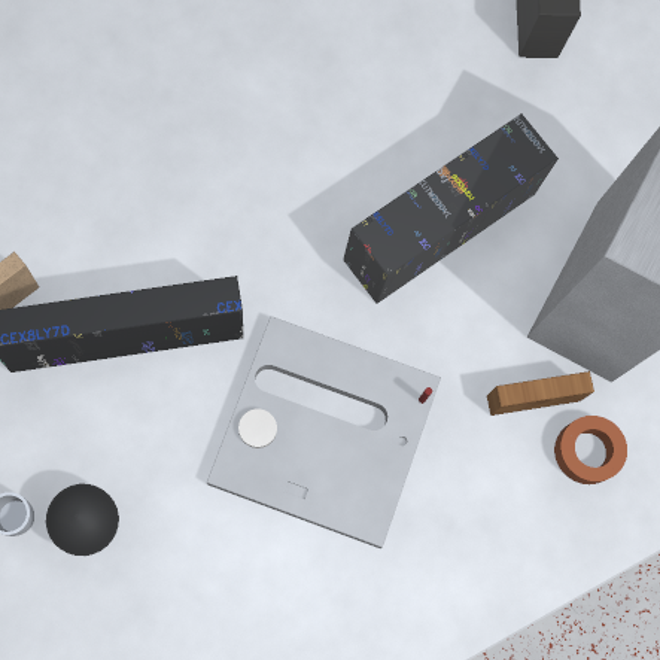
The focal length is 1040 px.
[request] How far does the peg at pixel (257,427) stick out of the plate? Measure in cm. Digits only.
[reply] 0.7
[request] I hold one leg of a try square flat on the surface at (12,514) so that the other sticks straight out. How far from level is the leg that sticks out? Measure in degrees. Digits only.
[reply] 90
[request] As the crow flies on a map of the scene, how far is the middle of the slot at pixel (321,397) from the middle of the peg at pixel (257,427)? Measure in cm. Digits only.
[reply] 5.9
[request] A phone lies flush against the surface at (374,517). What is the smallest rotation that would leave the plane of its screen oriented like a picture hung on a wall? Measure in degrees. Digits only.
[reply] 90
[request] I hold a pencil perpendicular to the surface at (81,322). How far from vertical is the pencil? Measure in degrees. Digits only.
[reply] 0
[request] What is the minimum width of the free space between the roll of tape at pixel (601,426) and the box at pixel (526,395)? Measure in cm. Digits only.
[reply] 1.6
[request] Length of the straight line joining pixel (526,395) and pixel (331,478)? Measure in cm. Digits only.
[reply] 17.1
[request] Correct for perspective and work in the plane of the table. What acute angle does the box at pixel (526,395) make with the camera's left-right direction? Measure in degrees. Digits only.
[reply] 10
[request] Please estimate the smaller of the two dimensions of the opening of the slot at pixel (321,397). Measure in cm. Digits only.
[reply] 2.3
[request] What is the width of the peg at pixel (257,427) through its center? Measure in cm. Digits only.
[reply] 3.1
